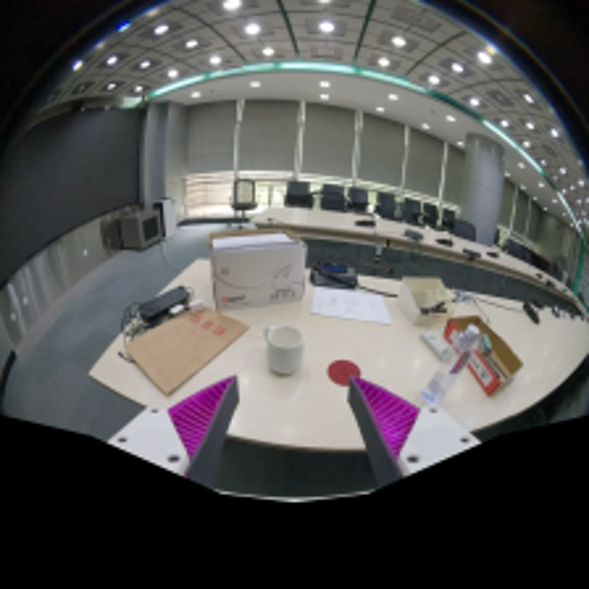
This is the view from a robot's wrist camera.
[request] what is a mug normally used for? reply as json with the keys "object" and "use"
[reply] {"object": "mug", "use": "holding drinks"}
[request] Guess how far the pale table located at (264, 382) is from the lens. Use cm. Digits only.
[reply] 53.1
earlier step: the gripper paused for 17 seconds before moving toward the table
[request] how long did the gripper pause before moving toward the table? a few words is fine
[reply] 17 seconds
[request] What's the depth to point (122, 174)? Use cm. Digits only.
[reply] 267.3
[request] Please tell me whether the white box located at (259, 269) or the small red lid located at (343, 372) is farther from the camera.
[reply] white box
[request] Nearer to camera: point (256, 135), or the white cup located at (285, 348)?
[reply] white cup located at (285, 348)
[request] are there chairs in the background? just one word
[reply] yes
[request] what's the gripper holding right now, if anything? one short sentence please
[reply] the gripper isn't holding anything.
